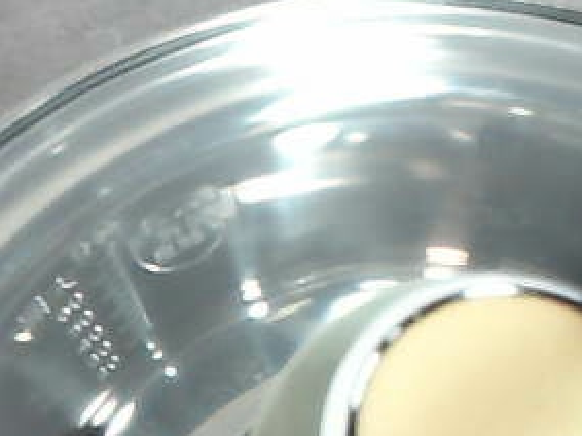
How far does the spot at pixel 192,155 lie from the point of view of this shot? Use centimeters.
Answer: 21.2 cm.
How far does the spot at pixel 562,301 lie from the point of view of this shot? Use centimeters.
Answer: 12.0 cm.
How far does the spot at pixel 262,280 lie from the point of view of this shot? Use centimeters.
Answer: 22.2 cm.
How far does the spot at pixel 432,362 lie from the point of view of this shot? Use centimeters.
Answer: 11.6 cm.
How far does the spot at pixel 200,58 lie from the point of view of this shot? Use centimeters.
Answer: 21.1 cm.
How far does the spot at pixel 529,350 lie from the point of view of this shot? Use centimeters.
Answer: 11.6 cm.
